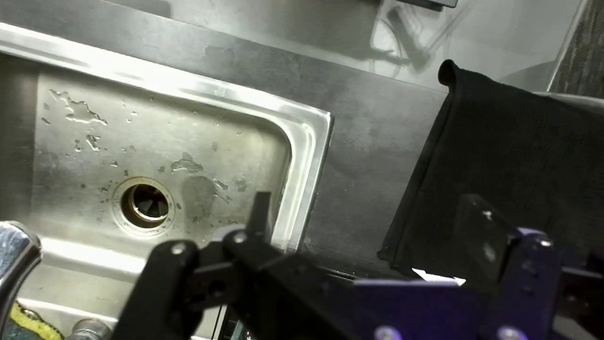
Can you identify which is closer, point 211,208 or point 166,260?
point 166,260

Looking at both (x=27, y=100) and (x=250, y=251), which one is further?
(x=27, y=100)

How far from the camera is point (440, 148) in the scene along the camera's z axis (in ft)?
1.51

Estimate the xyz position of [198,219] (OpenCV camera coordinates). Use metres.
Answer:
(-0.190, 0.092, 0.635)

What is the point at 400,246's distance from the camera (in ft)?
1.65

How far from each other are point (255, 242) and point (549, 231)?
532 millimetres

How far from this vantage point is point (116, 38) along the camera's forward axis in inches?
17.23

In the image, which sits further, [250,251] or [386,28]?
[386,28]

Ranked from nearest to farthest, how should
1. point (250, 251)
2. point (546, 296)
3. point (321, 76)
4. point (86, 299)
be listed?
point (546, 296) < point (250, 251) < point (321, 76) < point (86, 299)

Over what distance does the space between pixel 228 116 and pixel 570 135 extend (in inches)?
19.58

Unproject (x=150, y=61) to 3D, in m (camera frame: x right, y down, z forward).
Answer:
(-0.195, -0.139, 0.445)

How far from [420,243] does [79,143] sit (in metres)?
0.59

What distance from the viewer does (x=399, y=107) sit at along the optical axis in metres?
0.46

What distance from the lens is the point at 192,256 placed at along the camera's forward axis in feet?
0.34

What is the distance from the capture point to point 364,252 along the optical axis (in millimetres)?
507

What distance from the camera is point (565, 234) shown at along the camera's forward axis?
0.49 metres

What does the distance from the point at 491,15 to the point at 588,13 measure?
34.5 centimetres

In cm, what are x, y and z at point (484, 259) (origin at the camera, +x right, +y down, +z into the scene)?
(7.3, 3.6, 13.9)

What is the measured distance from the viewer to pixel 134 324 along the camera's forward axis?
0.08 meters

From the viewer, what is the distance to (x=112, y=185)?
0.62 m

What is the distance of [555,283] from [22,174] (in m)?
0.76

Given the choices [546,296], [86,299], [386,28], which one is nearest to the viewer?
[546,296]

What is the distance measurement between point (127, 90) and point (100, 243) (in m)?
0.29
